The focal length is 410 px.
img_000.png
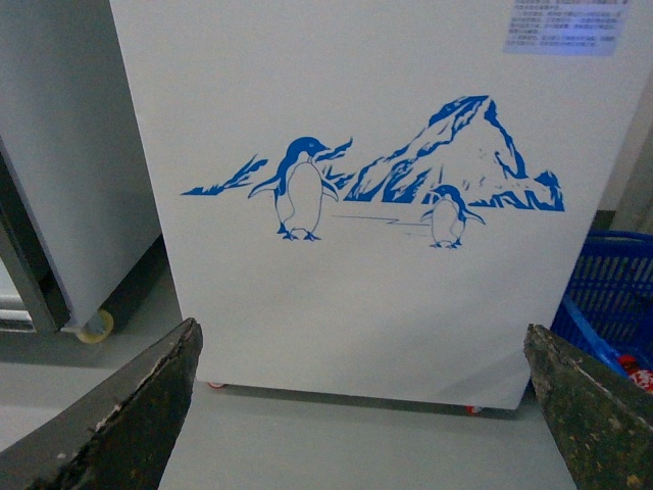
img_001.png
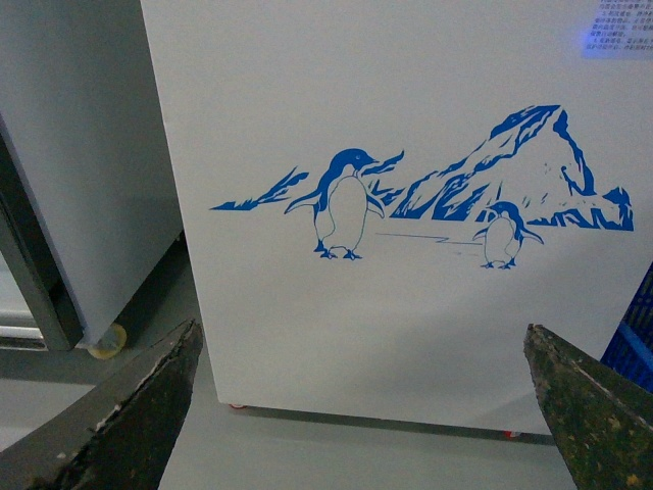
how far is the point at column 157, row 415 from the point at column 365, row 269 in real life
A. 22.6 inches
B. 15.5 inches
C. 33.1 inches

B

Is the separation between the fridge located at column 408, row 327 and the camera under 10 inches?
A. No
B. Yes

A

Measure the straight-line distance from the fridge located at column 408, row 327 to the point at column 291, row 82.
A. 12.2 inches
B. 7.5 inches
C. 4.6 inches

A

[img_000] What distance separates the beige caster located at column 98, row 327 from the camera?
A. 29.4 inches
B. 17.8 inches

A

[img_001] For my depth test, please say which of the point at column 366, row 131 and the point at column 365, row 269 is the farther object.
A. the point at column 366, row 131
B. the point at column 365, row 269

B

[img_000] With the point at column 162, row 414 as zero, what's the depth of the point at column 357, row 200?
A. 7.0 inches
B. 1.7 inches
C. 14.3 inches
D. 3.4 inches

C

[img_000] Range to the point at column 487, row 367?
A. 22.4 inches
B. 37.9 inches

A

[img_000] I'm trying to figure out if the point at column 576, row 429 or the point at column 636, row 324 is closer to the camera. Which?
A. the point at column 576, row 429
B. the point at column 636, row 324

A

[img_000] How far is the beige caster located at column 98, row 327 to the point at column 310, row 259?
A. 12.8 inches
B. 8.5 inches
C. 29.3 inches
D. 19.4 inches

D

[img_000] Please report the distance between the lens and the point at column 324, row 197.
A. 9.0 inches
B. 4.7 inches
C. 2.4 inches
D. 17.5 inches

D

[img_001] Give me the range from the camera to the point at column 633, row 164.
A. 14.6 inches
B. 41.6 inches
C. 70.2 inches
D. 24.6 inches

A

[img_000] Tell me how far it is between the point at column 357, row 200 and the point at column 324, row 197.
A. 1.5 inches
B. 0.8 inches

A

